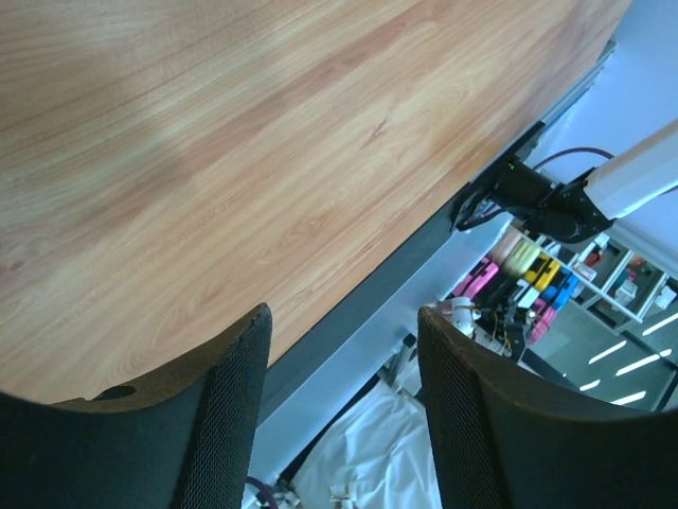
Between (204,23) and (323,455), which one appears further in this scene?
(323,455)

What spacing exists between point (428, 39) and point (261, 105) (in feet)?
0.39

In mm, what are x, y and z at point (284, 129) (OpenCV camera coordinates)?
(-28, -58, 187)

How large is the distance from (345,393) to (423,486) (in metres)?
0.48

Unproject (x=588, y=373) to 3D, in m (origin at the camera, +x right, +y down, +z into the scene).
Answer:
(2.472, 1.184, 4.174)

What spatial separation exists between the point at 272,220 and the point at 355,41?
0.10m

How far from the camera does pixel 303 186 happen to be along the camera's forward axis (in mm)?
231

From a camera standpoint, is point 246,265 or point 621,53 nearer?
point 246,265

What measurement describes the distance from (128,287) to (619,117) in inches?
31.91

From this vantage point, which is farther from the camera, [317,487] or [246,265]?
[317,487]

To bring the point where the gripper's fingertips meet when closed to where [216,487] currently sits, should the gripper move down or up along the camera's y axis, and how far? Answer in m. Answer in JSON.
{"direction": "down", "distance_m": 0.028}

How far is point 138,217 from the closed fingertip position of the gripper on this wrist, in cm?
8.6

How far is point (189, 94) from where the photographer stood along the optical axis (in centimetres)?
13.9

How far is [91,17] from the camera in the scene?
104 mm

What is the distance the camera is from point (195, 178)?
166mm

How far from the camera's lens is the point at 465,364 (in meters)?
0.09

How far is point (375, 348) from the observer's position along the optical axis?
0.73 m

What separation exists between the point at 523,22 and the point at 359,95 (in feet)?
0.62

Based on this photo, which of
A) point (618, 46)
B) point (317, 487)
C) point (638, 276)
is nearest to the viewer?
point (618, 46)

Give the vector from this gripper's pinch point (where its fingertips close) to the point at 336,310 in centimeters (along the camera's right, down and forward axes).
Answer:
(-0.9, 3.3, 27.3)

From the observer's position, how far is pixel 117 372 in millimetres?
211

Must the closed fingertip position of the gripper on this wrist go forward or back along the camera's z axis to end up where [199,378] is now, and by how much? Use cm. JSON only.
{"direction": "back", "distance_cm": 6.8}

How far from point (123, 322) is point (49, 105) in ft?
0.36

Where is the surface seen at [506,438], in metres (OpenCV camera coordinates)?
(0.026, 0.029, 0.066)

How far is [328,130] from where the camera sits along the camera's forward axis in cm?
21.4

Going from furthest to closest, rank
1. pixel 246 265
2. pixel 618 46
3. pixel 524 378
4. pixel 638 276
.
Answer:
1. pixel 638 276
2. pixel 618 46
3. pixel 246 265
4. pixel 524 378

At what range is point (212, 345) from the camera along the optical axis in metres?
0.10
